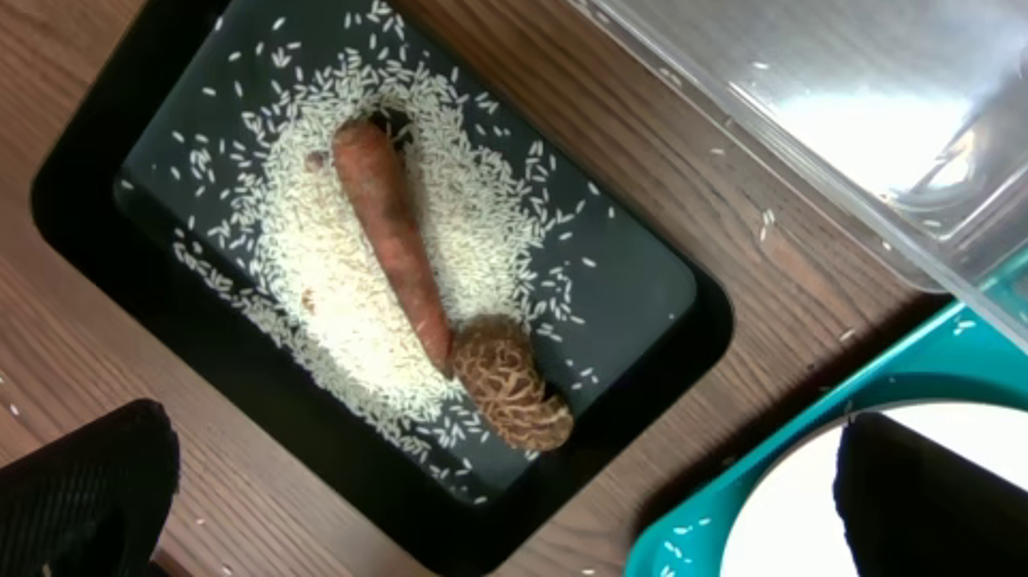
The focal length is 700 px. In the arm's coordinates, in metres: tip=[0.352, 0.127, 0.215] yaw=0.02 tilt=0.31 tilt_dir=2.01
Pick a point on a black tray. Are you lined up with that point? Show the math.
Black tray: pixel (114, 210)
Spot straight below the gripper: (571, 187)
Gap right in the image ≈ -0.224 m
Gap up in the image ≈ -0.019 m
Image right, in the arm's axes = (cos(yaw), sin(yaw)) = (cos(0.02), sin(0.02)) = (1.000, 0.020)
Image up, in the arm's axes = (-sin(yaw), cos(yaw)) = (-0.020, 1.000)
Move = gap right × image right + gap up × image up = -0.224 × (1.000, 0.020) + (-0.019) × (-0.020, 1.000) = (-0.224, -0.023) m
Target = tip + move = (0.352, 0.127) + (-0.224, -0.023) = (0.128, 0.104) m
Distance to move = √((-0.224)² + (-0.023)²) = 0.225 m
Lined up (within 0.02 m)? 0.225 ≥ 0.02, so no
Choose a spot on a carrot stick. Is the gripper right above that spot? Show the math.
Carrot stick: pixel (366, 161)
Spot straight below the gripper: (571, 187)
Gap right in the image ≈ -0.086 m
Gap up in the image ≈ 0.013 m
Image right, in the arm's axes = (cos(yaw), sin(yaw)) = (cos(0.02), sin(0.02)) = (1.000, 0.020)
Image up, in the arm's axes = (-sin(yaw), cos(yaw)) = (-0.020, 1.000)
Move = gap right × image right + gap up × image up = -0.086 × (1.000, 0.020) + 0.013 × (-0.020, 1.000) = (-0.086, 0.011) m
Target = tip + move = (0.352, 0.127) + (-0.086, 0.011) = (0.266, 0.138) m
Distance to move = √((-0.086)² + 0.011²) = 0.087 m
Lined up (within 0.02 m)? 0.087 ≥ 0.02, so no
